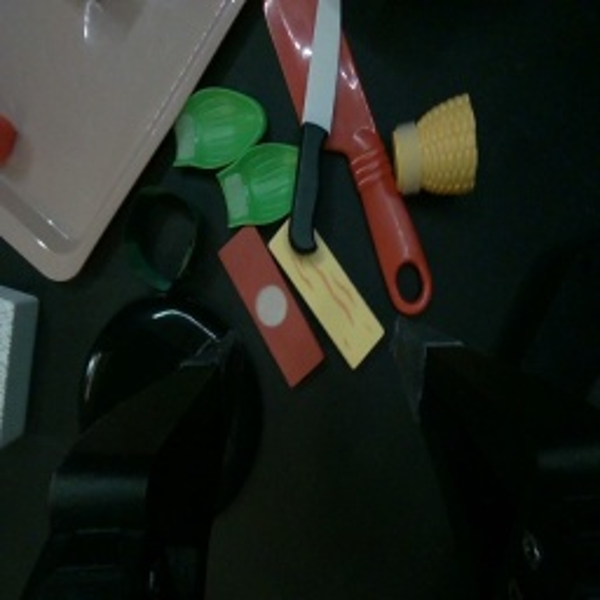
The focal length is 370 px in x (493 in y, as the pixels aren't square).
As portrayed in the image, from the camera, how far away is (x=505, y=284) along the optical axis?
0.734 ft

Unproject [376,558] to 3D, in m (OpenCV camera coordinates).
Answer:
(0.048, 0.127, 0.237)

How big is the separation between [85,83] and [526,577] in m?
0.282

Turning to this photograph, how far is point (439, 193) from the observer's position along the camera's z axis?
0.664ft

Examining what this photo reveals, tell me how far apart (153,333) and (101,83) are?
0.406ft

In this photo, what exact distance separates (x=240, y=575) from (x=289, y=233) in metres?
0.173

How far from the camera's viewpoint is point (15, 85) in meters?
0.234

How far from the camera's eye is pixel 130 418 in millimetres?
85

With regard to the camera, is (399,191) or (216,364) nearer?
(216,364)

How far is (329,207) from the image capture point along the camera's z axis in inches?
8.95

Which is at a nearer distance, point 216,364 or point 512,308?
point 216,364

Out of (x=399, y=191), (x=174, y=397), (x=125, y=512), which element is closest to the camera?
(x=125, y=512)

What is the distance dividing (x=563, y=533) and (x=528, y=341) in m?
0.173

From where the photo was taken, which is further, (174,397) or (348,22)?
(348,22)

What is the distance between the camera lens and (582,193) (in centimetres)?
22.0

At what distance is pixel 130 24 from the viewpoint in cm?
22.9

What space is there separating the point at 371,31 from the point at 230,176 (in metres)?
0.108

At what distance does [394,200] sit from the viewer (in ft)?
0.702

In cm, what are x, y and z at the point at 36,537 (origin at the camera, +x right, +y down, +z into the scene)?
(-18.2, 12.3, 25.0)

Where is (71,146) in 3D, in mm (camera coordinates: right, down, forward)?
(-148, -73, 234)

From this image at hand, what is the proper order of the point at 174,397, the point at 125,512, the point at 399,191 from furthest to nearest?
the point at 399,191 > the point at 174,397 > the point at 125,512

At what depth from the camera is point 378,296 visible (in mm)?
228

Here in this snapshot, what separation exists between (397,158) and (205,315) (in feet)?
0.434
